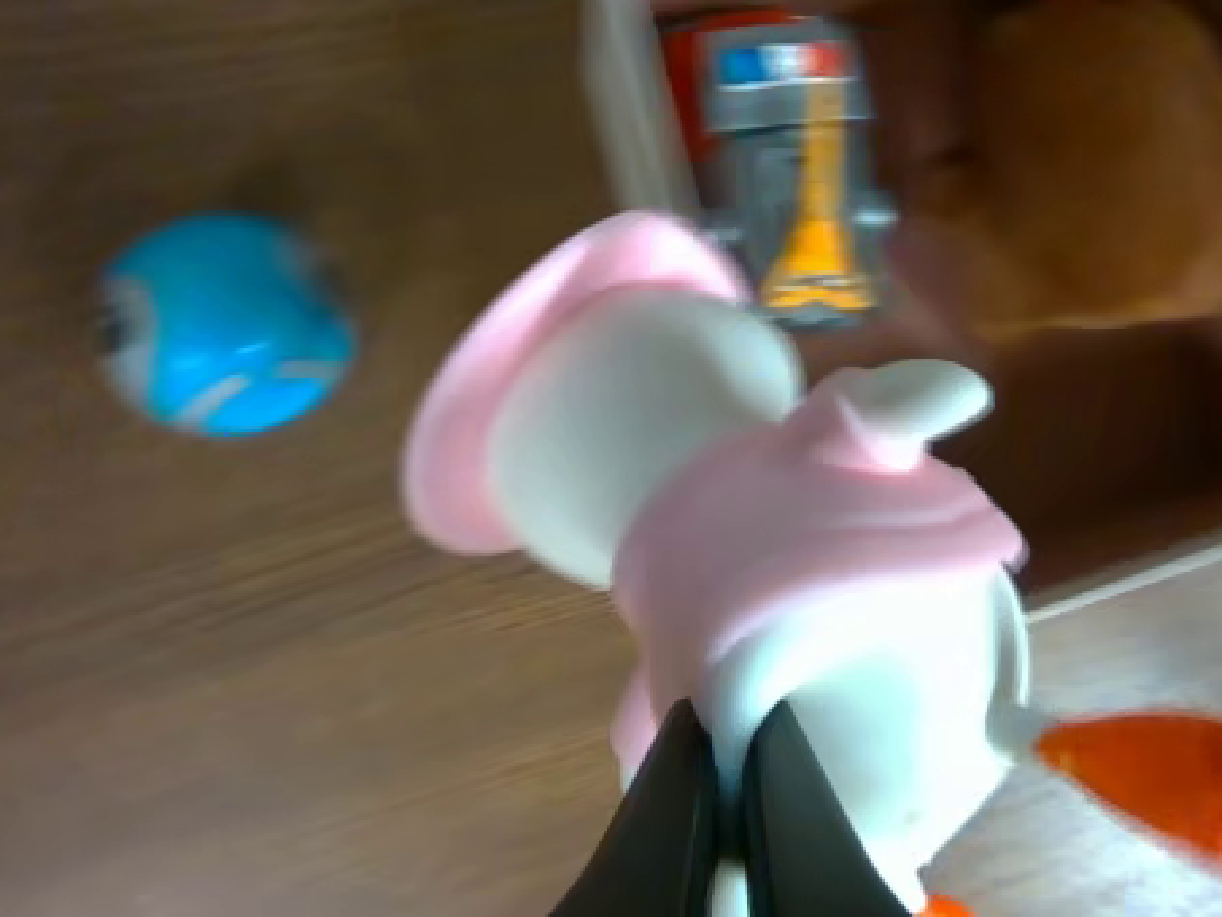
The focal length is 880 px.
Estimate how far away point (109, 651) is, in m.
0.266
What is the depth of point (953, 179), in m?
0.311
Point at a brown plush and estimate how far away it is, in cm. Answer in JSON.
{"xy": [1104, 203], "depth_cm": 25.1}
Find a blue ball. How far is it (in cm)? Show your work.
Position in the image: (225, 327)
Edge pixels: (110, 376), (324, 279)
Apparent size = sqrt((324 - 110)**2 + (376 - 279)**2) = 235 px
Actual size ~ 5.8 cm
Depth = focal length * actual size / apparent size = 880 * 5.8 / 235 = 21.7 cm
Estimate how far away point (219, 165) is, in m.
0.274
